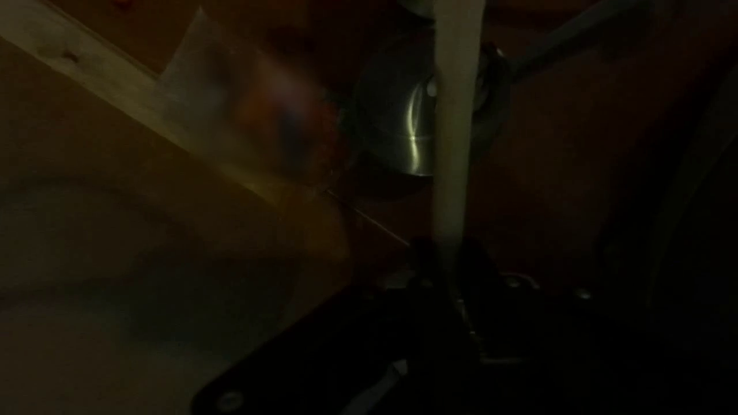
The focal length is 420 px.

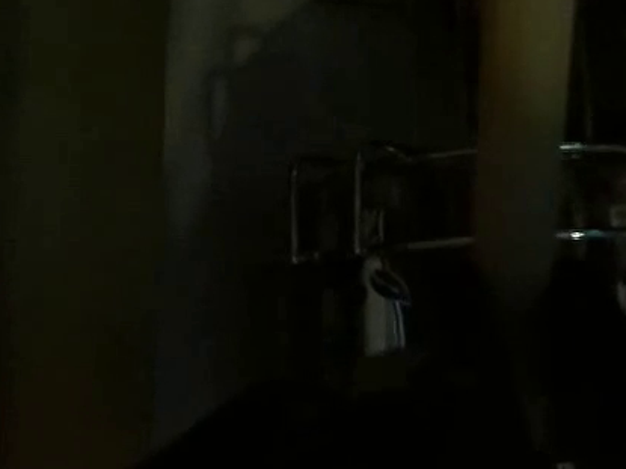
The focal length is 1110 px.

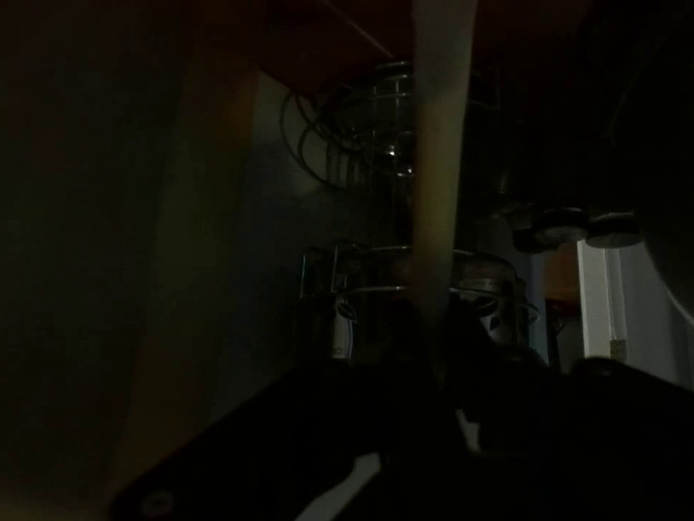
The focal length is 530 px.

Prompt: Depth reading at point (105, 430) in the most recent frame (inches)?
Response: 8 inches.

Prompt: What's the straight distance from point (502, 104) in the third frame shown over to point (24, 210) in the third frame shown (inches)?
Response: 13 inches.

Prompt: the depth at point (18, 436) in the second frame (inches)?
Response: 9 inches.

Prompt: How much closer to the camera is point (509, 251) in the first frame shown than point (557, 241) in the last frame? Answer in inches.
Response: 4 inches.

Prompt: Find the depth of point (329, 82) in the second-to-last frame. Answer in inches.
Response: 18 inches.

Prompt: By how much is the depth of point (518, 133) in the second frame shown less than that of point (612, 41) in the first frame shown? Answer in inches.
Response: 4 inches.

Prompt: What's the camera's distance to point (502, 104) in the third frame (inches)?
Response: 16 inches.

